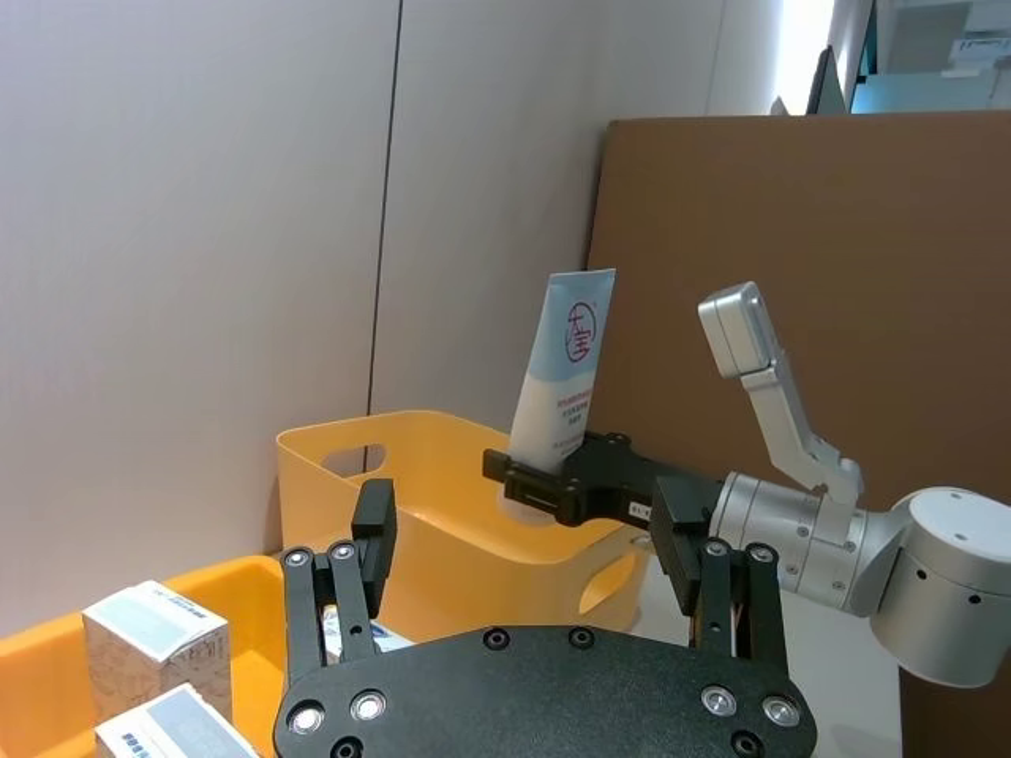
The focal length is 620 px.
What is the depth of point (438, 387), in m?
0.737
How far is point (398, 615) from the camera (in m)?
0.447
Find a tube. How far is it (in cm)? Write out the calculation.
Position in the image: (553, 409)
Edge pixels: (539, 468), (583, 273)
Span in the image = √((583 − 539)² + (468 − 273)²) = 200 px
True span ≈ 12.7 cm
Depth = focal length × true span / span in the image = 620 × 12.7 / 200 = 39.4 cm
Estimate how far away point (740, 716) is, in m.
0.119
